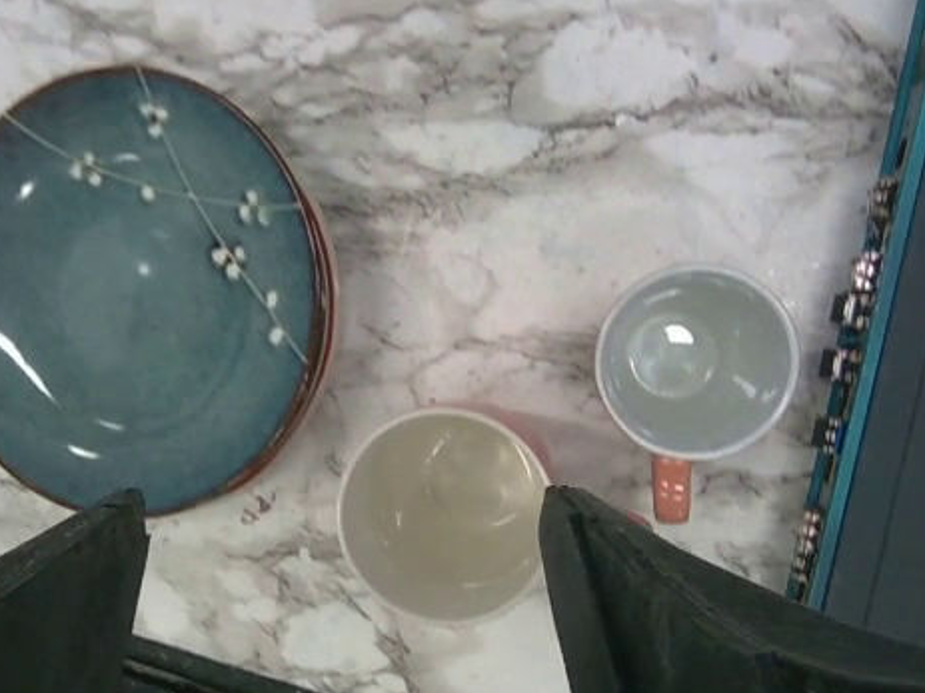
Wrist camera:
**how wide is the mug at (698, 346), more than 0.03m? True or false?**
True.

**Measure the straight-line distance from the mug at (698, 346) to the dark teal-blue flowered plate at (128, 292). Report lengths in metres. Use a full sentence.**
distance from the mug at (698, 346) to the dark teal-blue flowered plate at (128, 292) is roughly 0.270m

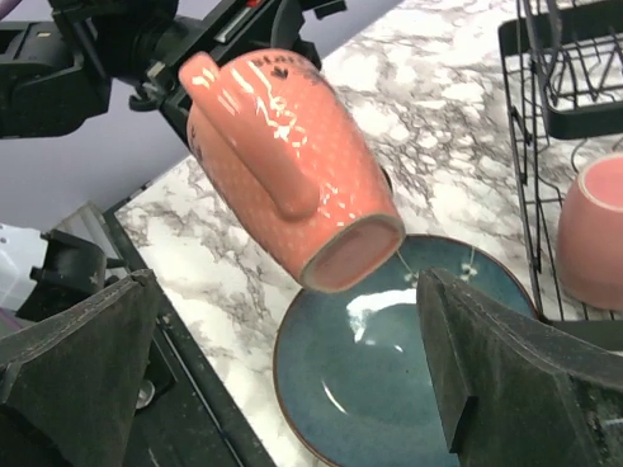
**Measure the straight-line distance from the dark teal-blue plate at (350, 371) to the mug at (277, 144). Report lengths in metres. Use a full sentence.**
distance from the dark teal-blue plate at (350, 371) to the mug at (277, 144) is roughly 0.291m

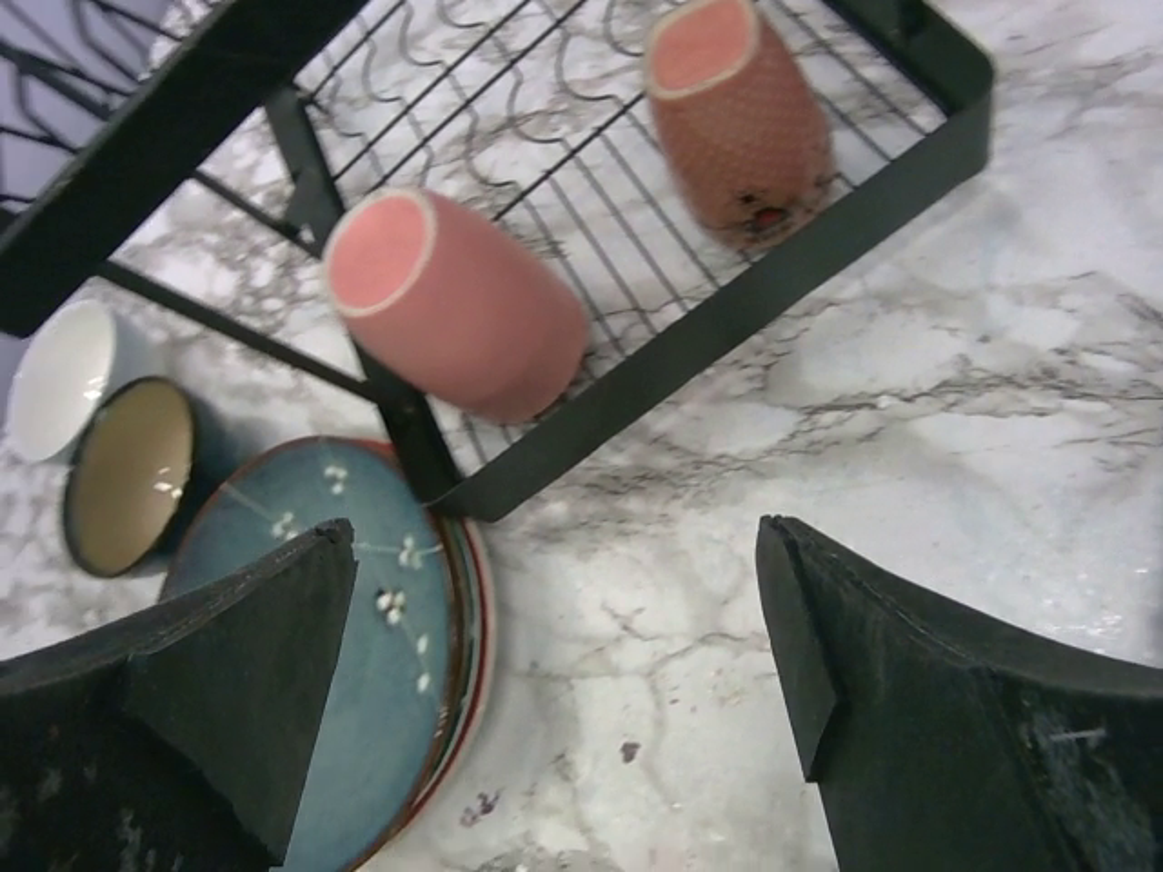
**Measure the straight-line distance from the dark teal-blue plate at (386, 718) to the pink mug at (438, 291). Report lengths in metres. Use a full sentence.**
distance from the dark teal-blue plate at (386, 718) to the pink mug at (438, 291) is roughly 0.192m

